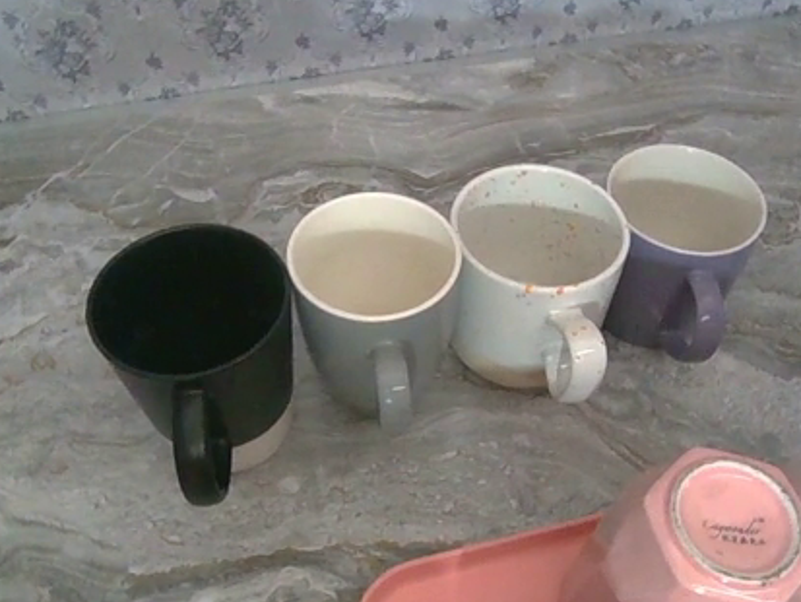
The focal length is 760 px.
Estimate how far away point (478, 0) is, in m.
0.620
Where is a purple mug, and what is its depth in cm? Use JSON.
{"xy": [687, 226], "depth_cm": 44.3}
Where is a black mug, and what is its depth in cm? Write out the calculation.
Position in the image: (194, 321)
Endpoints: (148, 235), (275, 449)
Apparent span = sqrt((275 - 148)**2 + (449 - 235)**2) = 249 px
Actual span ~ 12.1 cm
Distance from the camera = focal length * actual span / apparent span = 760 * 12.1 / 249 = 36.9 cm
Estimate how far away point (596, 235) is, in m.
0.403
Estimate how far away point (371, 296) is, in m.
0.386
